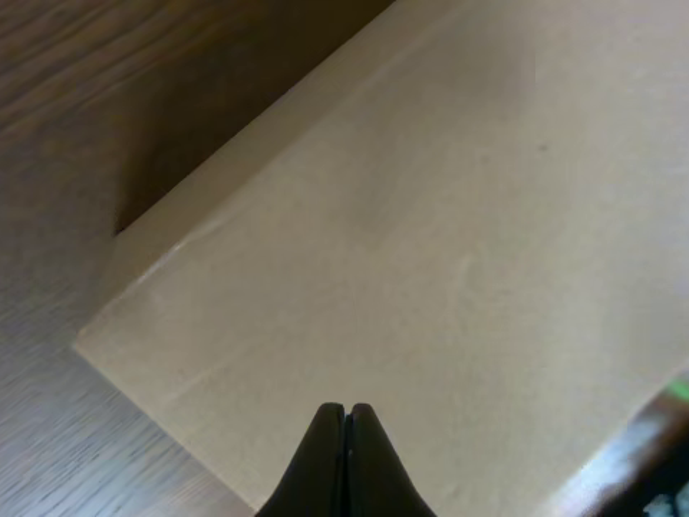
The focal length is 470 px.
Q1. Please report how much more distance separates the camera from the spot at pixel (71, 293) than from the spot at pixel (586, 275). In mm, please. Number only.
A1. 66

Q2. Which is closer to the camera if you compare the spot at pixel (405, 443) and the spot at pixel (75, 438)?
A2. spot at pixel (405, 443)

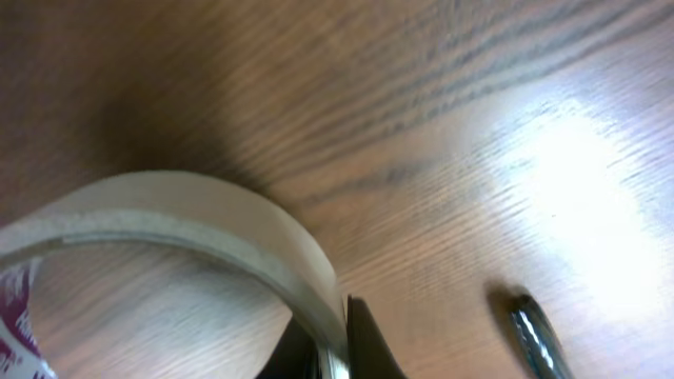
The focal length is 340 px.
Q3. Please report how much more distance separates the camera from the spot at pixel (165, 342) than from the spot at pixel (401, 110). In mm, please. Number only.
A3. 41

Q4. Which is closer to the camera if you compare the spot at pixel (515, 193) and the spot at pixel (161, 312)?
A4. spot at pixel (515, 193)

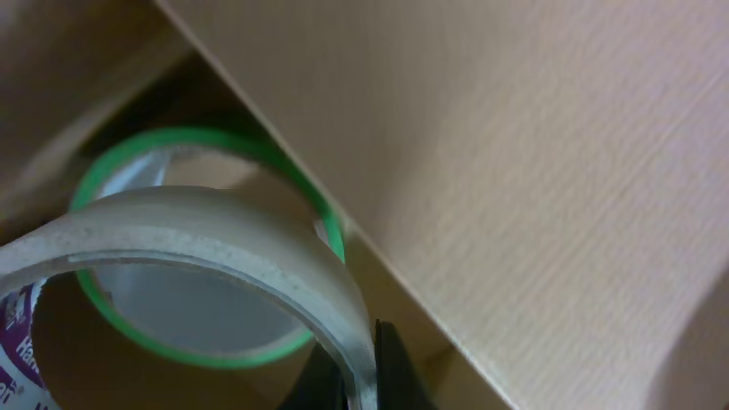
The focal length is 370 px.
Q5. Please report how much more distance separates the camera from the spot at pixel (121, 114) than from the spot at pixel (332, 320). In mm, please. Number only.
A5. 81

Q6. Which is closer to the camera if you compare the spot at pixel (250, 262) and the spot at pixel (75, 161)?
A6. spot at pixel (250, 262)

